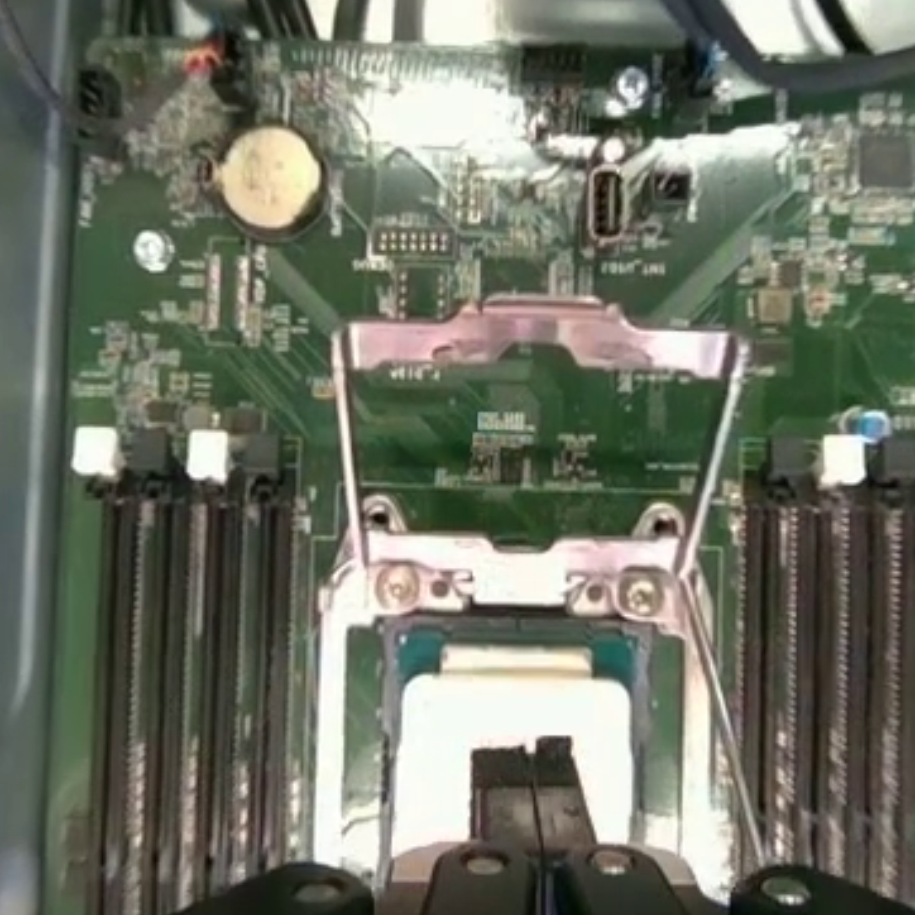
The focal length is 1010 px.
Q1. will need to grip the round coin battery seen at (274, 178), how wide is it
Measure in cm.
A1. 2.3 cm.

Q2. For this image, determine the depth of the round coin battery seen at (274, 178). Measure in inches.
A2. 7.7 in.

